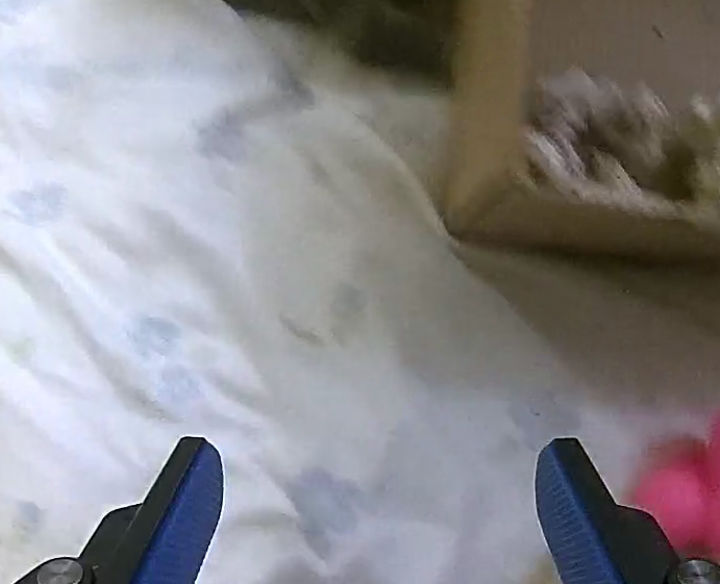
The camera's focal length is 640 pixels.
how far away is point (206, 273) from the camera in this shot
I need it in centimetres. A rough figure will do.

About 21 cm from the camera.

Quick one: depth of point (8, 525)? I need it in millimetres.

The depth is 178 mm.

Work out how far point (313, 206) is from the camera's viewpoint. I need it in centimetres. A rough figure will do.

Depth: 21 cm.

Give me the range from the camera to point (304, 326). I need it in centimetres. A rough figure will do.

Close to 20 cm.

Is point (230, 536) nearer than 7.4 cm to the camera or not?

no

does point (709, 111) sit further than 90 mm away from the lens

yes

